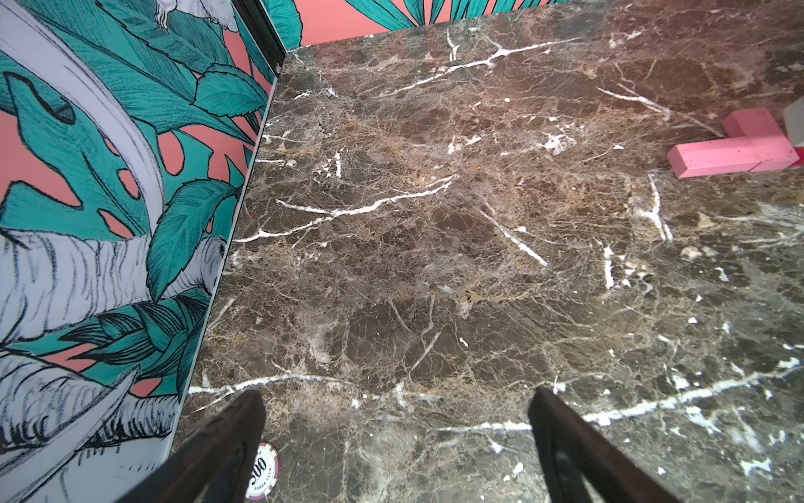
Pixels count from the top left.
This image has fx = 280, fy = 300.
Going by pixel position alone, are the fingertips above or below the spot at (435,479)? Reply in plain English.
The fingertips appear above the spot at (435,479) in the 2D image.
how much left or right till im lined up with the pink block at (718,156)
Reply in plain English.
The TCP must translate sideways to align with the pink block at (718,156), by 12.3 inches right.
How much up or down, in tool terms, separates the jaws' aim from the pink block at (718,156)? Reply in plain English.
The up/down offset of the pink block at (718,156) from the tool axis, in the gripper's own frame, is 1.4 inches up.
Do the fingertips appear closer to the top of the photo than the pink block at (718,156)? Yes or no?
No.
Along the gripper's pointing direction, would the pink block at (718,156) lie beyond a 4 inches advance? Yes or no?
Yes.
